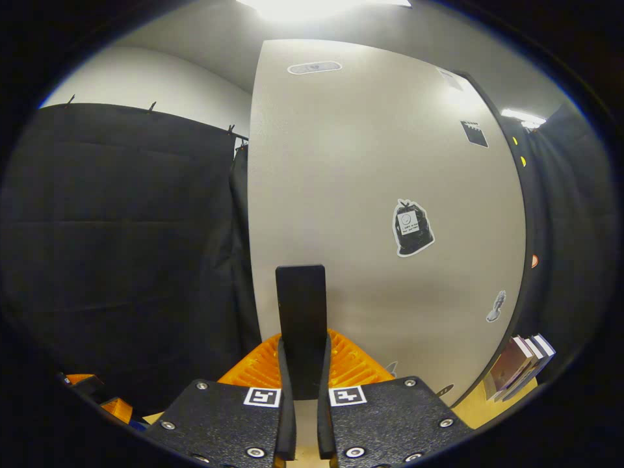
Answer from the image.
> How far off is the black door handle seen at 301,305 from whoever took this picture, in cm?
12.6 centimetres
> Which has the larger distance to the camera, the spot at pixel 305,312 or the spot at pixel 427,355?
the spot at pixel 427,355
> The spot at pixel 444,322 or the spot at pixel 265,159, farther from camera?
the spot at pixel 265,159
> distance from camera to the spot at pixel 260,292, in cm?
20.3 centimetres
